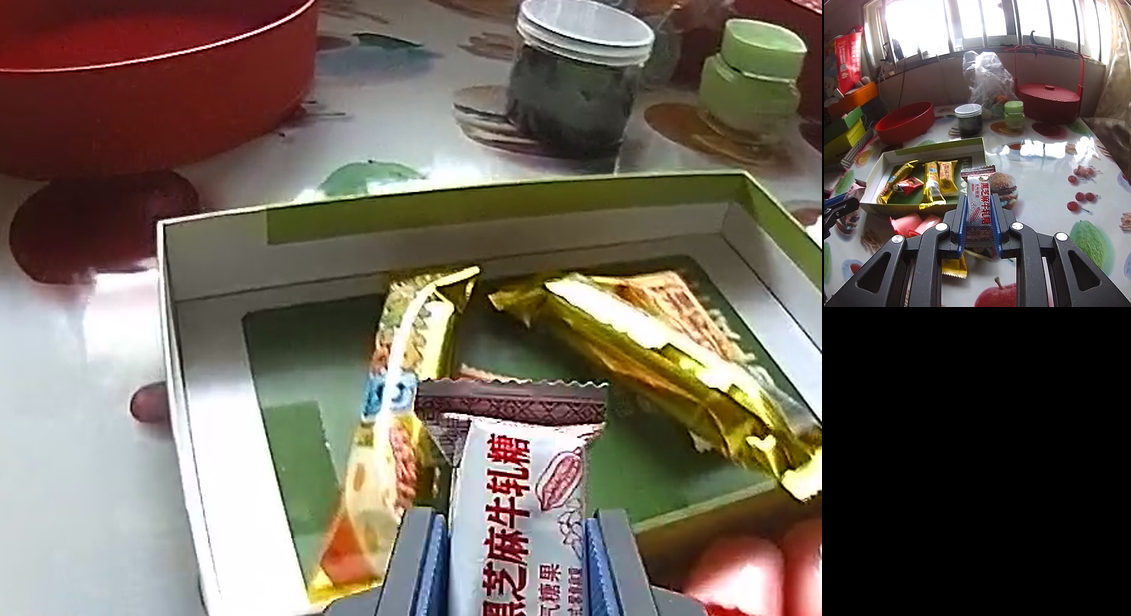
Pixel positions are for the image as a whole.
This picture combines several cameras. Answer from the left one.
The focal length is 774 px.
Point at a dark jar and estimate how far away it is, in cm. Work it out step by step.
Location: (576, 73)
Endpoints: (512, 66), (637, 91)
Size in the image = sqrt((637 - 512)^2 + (91 - 66)^2) = 127 px
Real size: about 6.5 cm
Distance from the camera = focal length * real size / size in the image = 774 * 6.5 / 127 = 39.6 cm
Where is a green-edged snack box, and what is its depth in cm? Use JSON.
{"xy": [212, 450], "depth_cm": 21.7}
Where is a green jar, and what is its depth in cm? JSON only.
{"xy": [752, 73], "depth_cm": 40.9}
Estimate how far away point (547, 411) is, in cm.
13.3
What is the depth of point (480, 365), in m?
0.261
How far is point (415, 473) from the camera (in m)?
0.198
